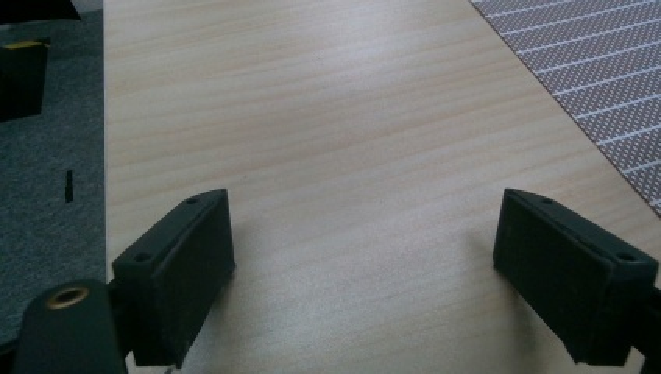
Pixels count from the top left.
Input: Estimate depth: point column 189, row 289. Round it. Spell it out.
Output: six centimetres
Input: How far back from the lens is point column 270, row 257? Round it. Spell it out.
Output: ten centimetres
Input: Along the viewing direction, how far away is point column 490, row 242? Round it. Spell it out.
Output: ten centimetres
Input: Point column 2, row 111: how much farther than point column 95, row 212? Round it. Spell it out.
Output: sixteen centimetres
